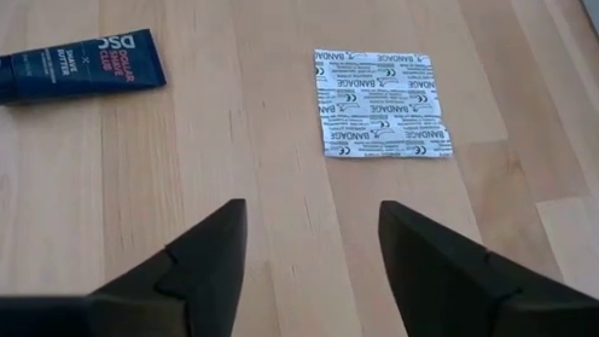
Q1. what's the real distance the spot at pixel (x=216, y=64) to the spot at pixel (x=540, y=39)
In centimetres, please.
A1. 26.4

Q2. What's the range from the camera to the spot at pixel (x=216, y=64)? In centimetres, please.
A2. 27.0

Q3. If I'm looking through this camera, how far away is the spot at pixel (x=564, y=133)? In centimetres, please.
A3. 30.0

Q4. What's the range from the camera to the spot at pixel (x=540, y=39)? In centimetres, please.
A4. 32.5

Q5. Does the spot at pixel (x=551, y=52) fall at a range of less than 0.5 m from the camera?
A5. Yes.

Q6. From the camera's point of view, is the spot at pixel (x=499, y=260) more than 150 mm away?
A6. No.

